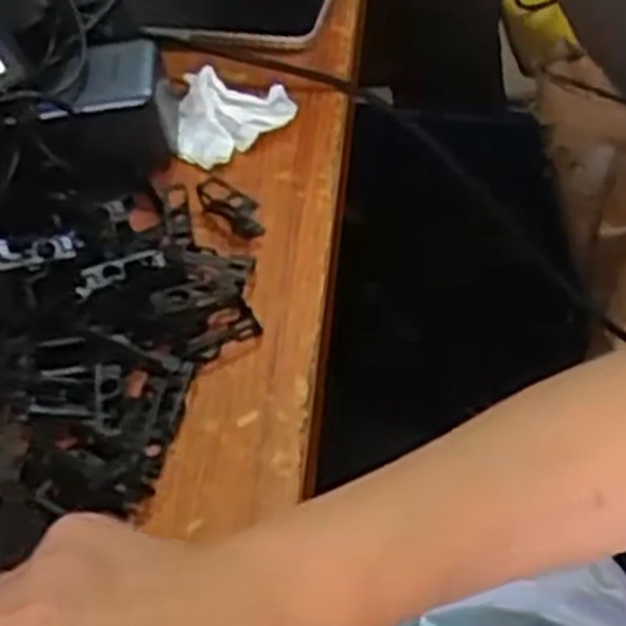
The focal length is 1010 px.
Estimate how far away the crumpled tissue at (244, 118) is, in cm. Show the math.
Opposite edges: (177, 112), (297, 112)
True span ≈ 6.8 cm
Apparent span = 297 - 177 = 120 px
Distance = focal length × true span / apparent span = 1010 × 6.8 / 120 = 57.2 cm
